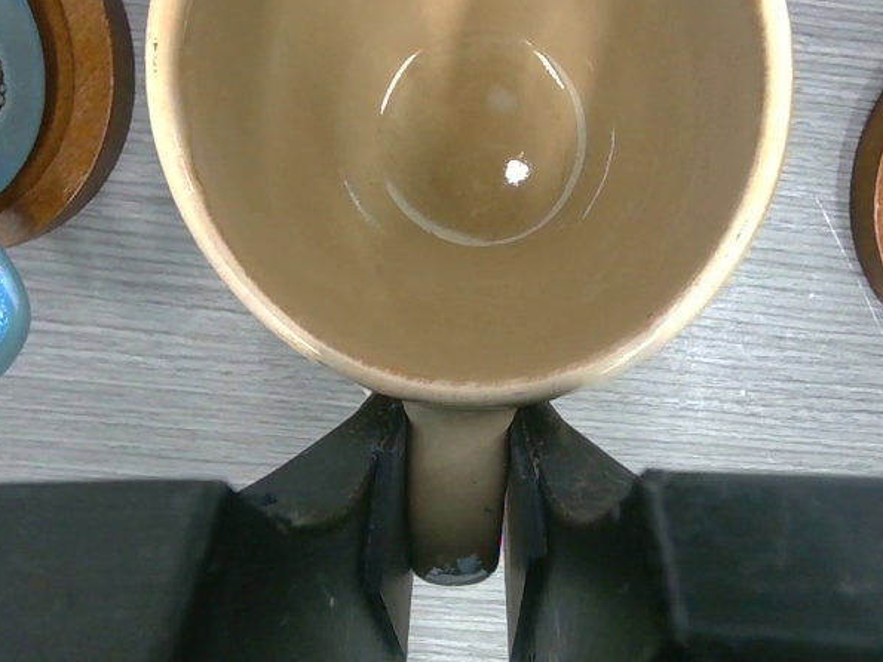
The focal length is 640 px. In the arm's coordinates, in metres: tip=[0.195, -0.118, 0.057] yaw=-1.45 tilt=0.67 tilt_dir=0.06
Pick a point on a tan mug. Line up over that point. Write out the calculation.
Tan mug: at (460, 143)
Spot straight below the gripper: (456, 386)
Gap right in the image ≈ 0.002 m
Gap up in the image ≈ 0.054 m
Image right, in the arm's axes = (cos(yaw), sin(yaw)) = (cos(-1.45), sin(-1.45)) = (0.121, -0.993)
Image up, in the arm's axes = (-sin(yaw), cos(yaw)) = (0.993, 0.121)
Move = gap right · image right + gap up · image up = 0.002 · (0.121, -0.993) + 0.054 · (0.993, 0.121) = (0.054, 0.005) m
Goal = tip + move = (0.195, -0.118) + (0.054, 0.005) = (0.249, -0.113) m
Length of the move = √(0.054² + 0.005²) = 0.054 m
Already lined up (within 0.02 m)? 0.054 ≥ 0.02, so no
